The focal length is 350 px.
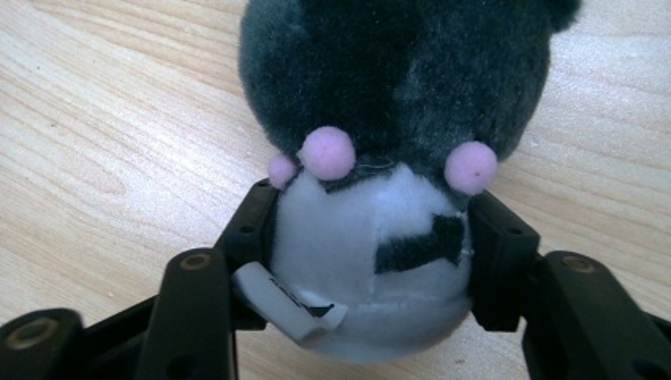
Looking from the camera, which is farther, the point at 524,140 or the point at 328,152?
the point at 524,140

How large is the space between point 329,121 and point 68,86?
4.40 inches

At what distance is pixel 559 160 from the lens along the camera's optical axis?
0.11 meters

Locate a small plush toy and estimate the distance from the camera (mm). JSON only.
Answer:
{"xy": [396, 95], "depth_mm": 67}

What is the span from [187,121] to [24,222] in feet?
0.26

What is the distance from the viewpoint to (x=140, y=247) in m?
0.13

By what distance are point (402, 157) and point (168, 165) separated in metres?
0.09

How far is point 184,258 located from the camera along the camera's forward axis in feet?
0.23

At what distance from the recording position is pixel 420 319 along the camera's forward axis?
0.245 feet

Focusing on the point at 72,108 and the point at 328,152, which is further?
the point at 72,108

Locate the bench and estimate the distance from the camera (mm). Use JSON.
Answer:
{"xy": [95, 143], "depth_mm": 125}

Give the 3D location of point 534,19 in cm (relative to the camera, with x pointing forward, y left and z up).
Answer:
(6.6, -3.8, 3.3)

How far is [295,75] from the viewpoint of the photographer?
6.8 centimetres

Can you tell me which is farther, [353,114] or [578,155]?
[578,155]

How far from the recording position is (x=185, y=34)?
0.381 ft

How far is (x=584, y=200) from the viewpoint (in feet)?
0.35

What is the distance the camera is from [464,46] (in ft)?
0.21

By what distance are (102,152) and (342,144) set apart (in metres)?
0.10

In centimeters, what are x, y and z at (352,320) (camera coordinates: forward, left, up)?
(7.3, -0.4, -2.8)
